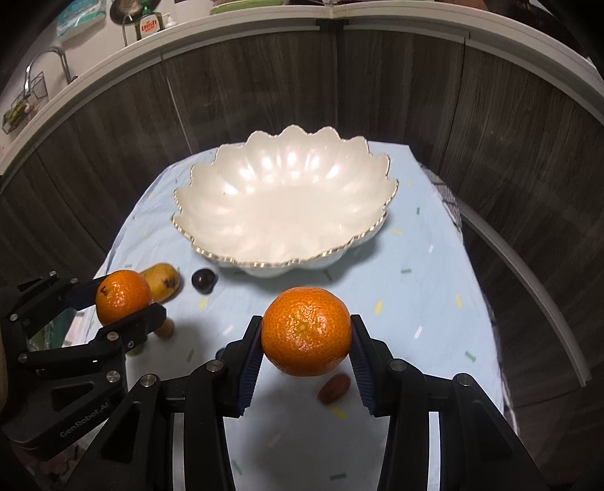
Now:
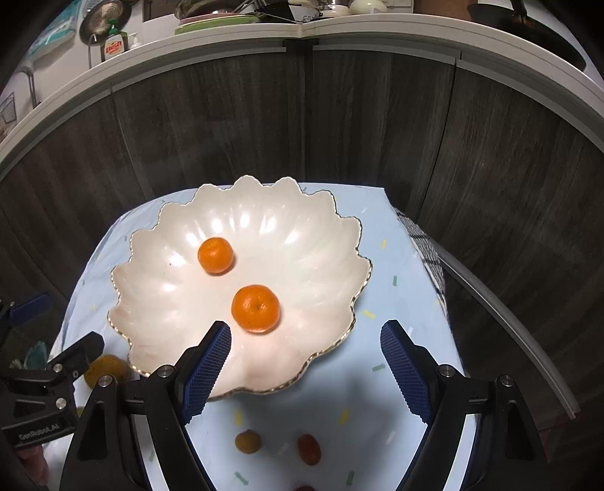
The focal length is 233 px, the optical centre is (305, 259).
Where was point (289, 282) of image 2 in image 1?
[331, 204]
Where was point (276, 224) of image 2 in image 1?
[319, 162]
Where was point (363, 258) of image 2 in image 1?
[391, 180]
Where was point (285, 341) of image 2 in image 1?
[329, 243]
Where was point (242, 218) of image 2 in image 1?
[288, 157]
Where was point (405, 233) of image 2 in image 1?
[427, 179]
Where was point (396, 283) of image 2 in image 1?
[419, 212]
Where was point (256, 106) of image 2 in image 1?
[295, 75]
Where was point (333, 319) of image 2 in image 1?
[370, 220]
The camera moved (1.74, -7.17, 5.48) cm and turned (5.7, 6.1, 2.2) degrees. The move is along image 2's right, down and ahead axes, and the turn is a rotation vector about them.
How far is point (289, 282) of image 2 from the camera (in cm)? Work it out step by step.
In image 1: (331, 204)
Lens distortion: small
With the camera's turn undone = (331, 204) rotated by (-5.7, -6.1, -2.2) degrees = (304, 228)
Shift in y = 228 - 282 = -54 px
Pixels from centre = 228 - 259 = -31 px
Depth = (focal length * move down - pixels from centre * move ahead) / shift = (233 * (-7.17) - (-31) * 5.48) / (-54) = (-1670.61 - (-169.88)) / (-54) = -1500.73 / (-54) = 27.8 cm
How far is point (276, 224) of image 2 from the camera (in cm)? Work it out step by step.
In image 1: (319, 162)
Lens distortion: too large to triangulate
Estimated depth ~ 31.0 cm
